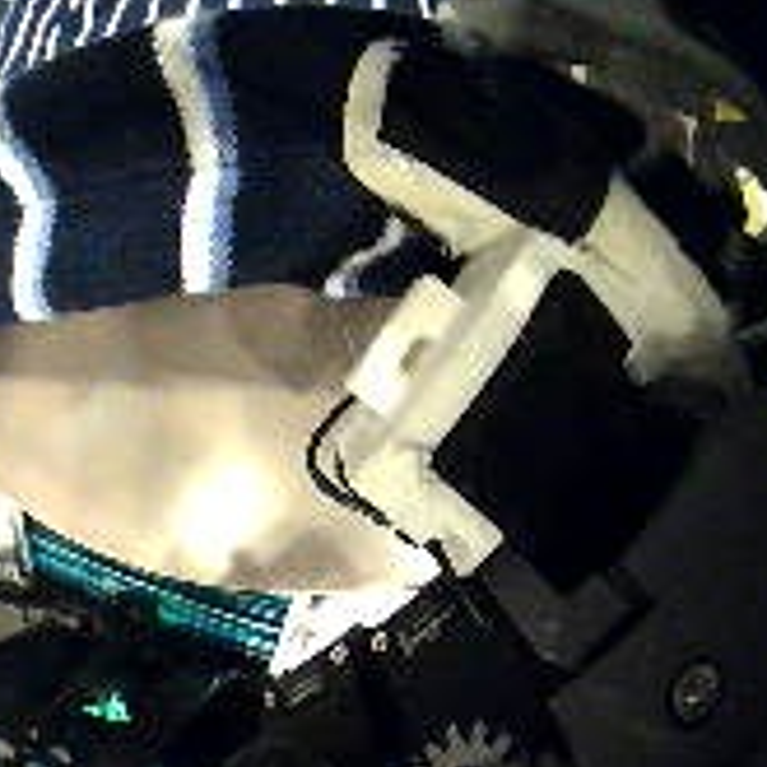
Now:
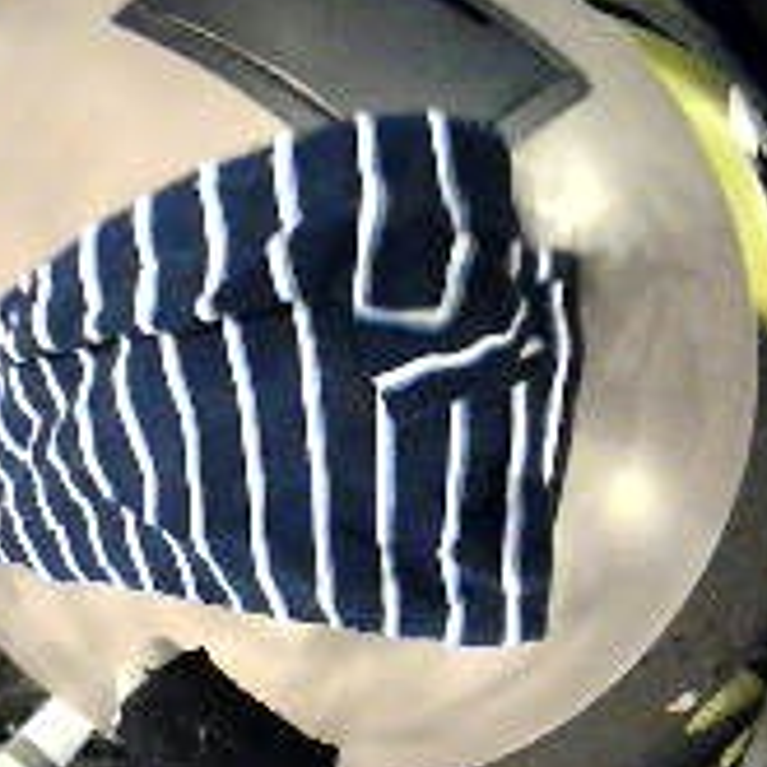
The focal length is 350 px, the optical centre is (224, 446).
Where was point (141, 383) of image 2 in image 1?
out of view
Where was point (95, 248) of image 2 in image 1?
moved
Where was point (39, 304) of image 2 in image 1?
moved
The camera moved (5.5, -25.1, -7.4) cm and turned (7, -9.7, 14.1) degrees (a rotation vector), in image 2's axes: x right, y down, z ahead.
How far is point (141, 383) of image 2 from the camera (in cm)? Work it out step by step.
Same point in image 1: out of view, so can't triangulate
Depth by eye ≈ 15.5 cm
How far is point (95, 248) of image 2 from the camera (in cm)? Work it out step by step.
Same point in image 1: it moved, so can't triangulate
Depth by eye ≈ 13.2 cm
